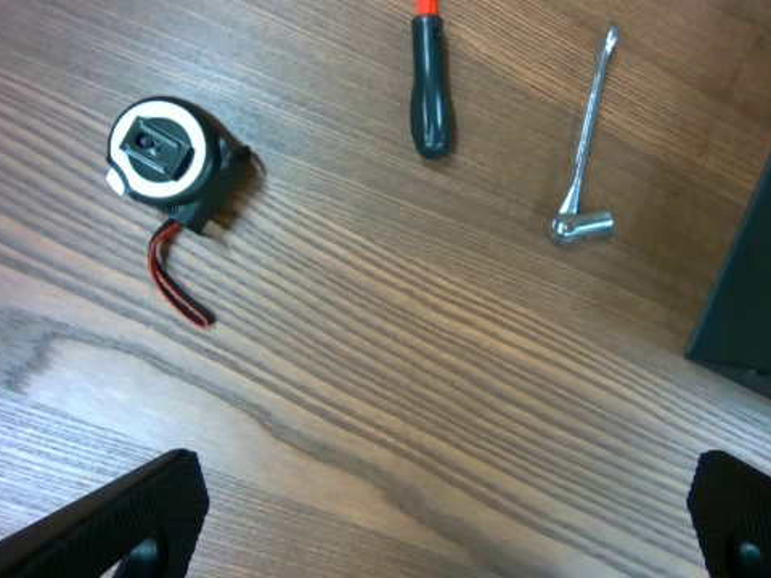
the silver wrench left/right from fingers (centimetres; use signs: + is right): +7
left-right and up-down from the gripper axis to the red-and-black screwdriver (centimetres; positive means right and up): -1, +4
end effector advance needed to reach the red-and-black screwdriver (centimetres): 22
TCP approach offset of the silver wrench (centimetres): 21
